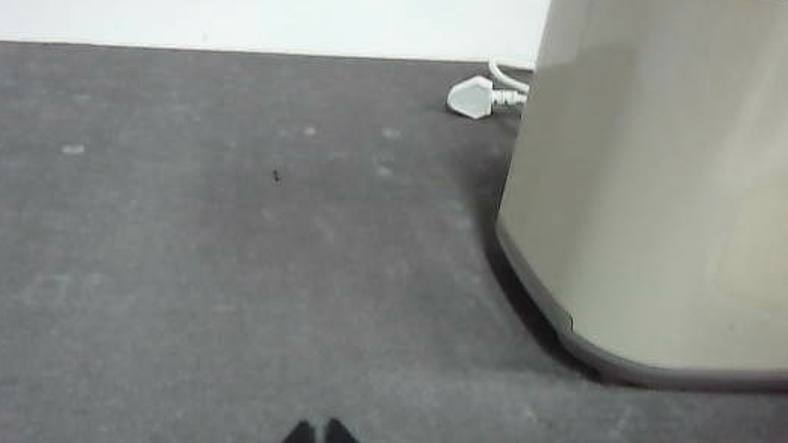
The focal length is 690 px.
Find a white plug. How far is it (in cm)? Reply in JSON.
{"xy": [476, 97], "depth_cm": 58.5}
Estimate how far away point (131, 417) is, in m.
0.282
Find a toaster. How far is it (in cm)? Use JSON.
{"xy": [647, 211], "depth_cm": 26.7}
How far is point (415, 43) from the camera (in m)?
0.721
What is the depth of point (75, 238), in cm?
39.2
